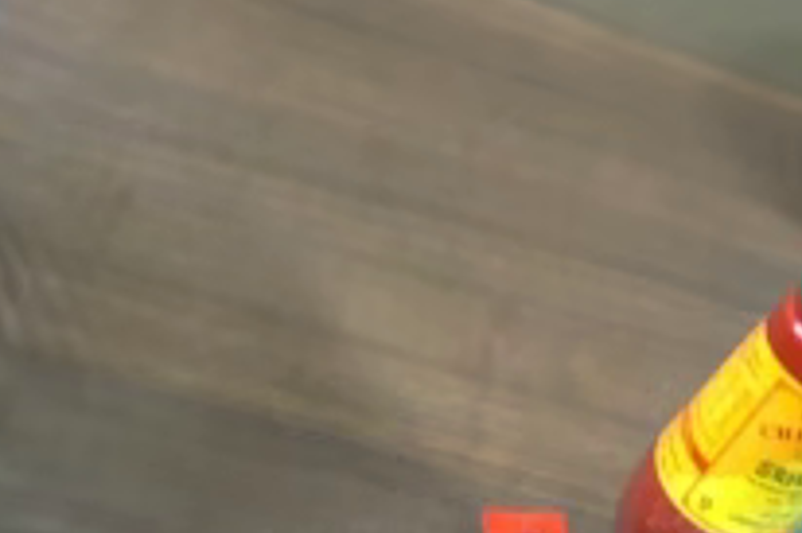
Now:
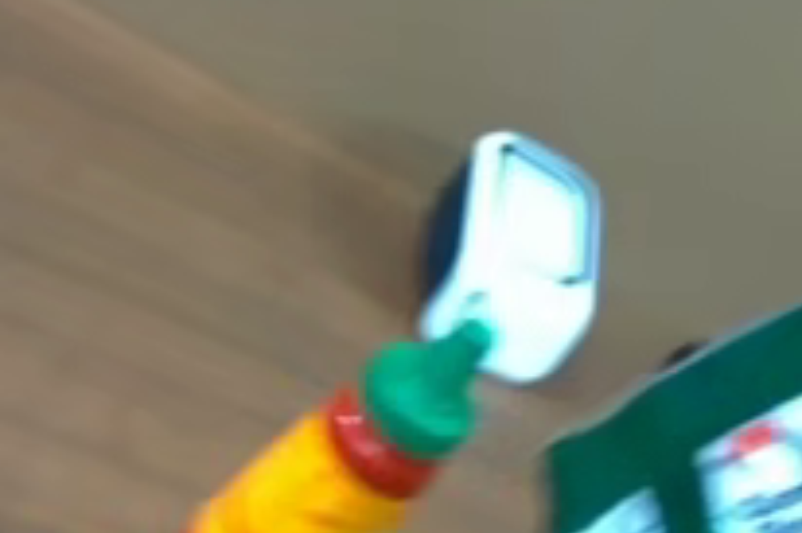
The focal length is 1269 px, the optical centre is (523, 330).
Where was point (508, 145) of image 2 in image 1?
out of view
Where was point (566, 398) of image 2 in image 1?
out of view
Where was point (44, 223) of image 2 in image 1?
[464, 186]
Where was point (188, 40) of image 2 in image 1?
out of view
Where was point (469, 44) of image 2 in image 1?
out of view
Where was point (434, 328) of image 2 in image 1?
out of view
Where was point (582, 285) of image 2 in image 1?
out of view
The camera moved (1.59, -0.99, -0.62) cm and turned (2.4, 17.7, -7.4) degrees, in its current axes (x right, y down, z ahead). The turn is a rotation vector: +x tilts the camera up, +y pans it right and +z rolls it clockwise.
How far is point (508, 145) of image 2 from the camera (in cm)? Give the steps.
Match in image 1: out of view, so can't triangulate
Depth by eye ≈ 75.6 cm
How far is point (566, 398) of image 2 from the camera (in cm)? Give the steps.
Match in image 1: out of view, so can't triangulate
Depth by eye ≈ 77.8 cm
